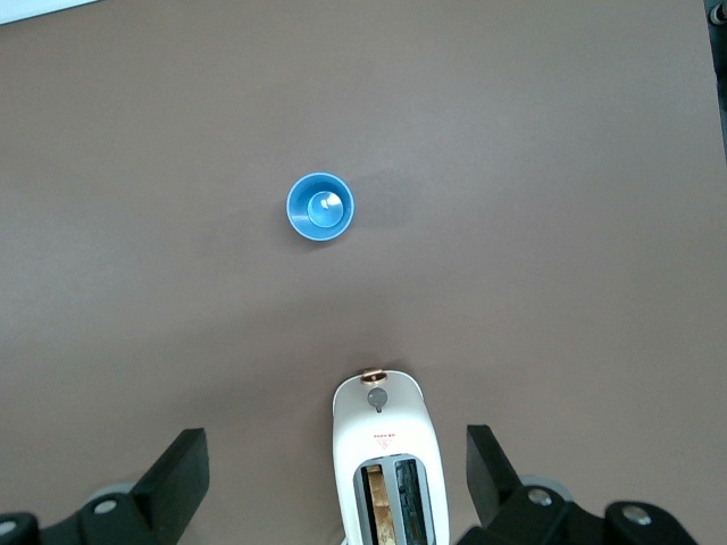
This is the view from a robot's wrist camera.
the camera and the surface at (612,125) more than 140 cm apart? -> no
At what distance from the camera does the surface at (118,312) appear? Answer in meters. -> roughly 0.657 m
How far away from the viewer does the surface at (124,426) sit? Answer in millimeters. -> roughly 681 mm
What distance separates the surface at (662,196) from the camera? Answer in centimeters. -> roughly 64.3 cm
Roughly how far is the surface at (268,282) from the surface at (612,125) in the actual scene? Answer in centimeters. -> roughly 55.1 cm
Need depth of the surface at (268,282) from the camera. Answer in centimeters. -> roughly 65.4 cm
